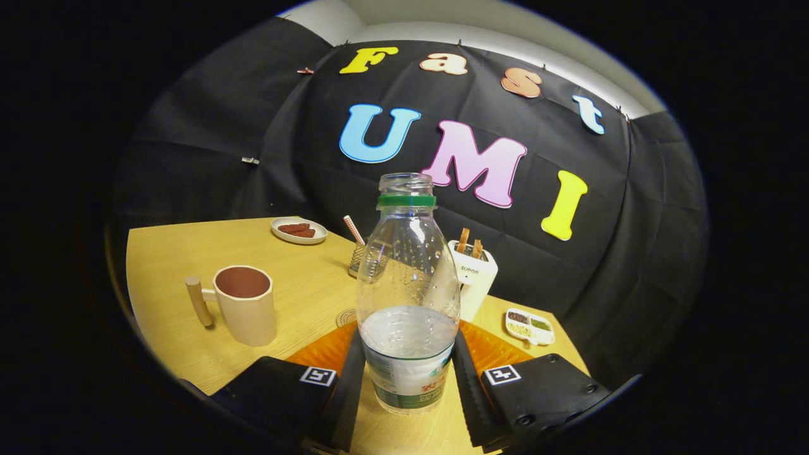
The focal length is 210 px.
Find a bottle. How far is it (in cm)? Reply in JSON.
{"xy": [408, 288], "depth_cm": 9.5}
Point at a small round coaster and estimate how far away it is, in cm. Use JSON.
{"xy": [346, 316], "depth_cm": 31.4}
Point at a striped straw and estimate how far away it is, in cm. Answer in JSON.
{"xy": [355, 232], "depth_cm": 45.8}
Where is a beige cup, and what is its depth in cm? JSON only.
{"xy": [243, 283], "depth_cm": 22.5}
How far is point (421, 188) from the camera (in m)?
0.100
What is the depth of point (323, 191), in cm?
80.9
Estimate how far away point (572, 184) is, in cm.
57.9
